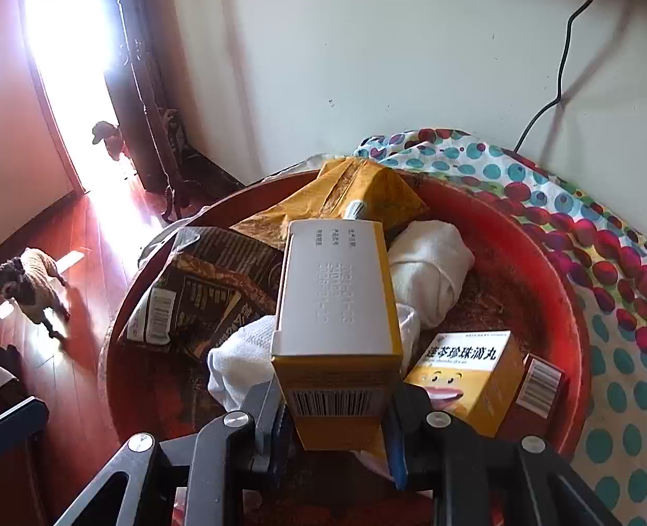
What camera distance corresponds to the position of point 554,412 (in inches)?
5.00

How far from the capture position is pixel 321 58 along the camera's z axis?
609 millimetres

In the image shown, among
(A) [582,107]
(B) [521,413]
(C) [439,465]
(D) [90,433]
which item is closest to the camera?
(C) [439,465]

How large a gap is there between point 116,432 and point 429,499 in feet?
0.564

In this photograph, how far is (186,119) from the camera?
1.855 metres

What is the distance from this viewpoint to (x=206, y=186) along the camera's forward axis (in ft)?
5.288

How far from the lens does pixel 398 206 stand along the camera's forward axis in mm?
246

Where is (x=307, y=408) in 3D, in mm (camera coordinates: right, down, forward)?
(-5, 40, 82)

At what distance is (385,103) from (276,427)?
0.592 m

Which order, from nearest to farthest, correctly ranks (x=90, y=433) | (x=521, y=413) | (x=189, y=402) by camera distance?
(x=521, y=413), (x=189, y=402), (x=90, y=433)

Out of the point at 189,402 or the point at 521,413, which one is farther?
the point at 189,402

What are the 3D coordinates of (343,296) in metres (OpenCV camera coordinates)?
(0.005, 0.008, 0.078)

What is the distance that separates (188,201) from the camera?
133.8 centimetres

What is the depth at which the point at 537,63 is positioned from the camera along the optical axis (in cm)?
28.2

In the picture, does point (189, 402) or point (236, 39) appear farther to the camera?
point (236, 39)

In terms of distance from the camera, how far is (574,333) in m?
0.148

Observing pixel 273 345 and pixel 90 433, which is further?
pixel 90 433

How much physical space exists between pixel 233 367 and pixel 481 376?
113 millimetres

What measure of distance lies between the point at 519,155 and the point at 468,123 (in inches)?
3.77

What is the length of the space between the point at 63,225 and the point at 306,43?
87.45 inches

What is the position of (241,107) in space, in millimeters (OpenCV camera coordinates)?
(-307, -576, 1065)

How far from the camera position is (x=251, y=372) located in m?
0.136

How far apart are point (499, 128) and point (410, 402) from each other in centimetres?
44.2
